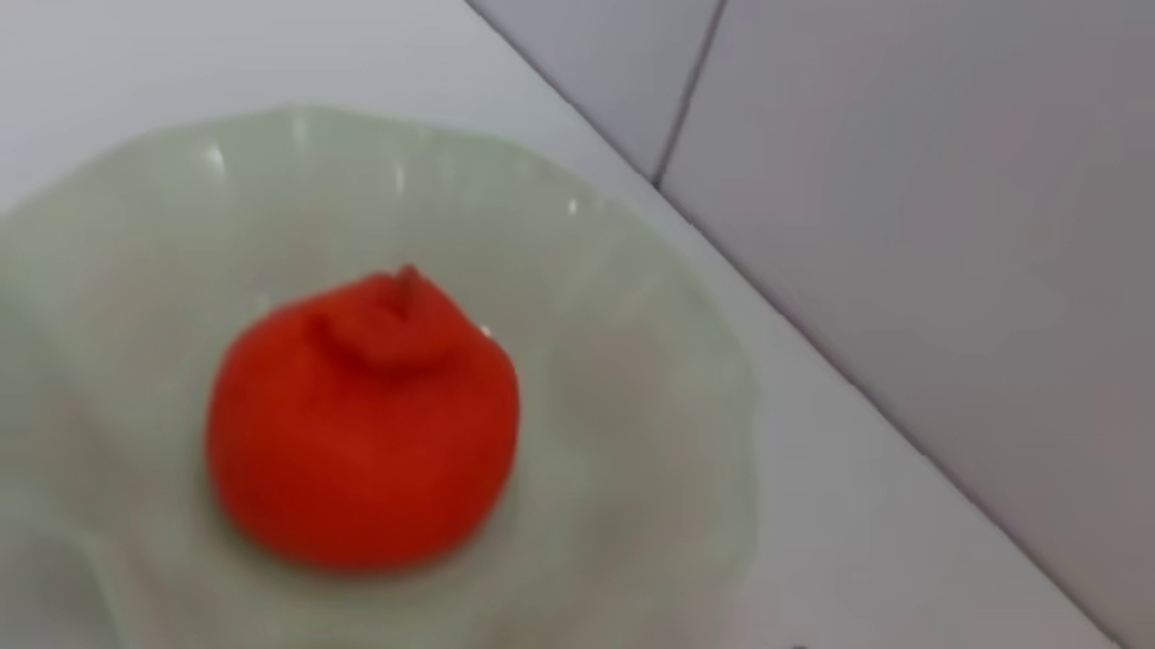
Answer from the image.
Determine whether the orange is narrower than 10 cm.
yes

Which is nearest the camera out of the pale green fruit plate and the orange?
orange

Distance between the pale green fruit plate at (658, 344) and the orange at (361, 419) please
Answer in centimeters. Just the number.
10.5

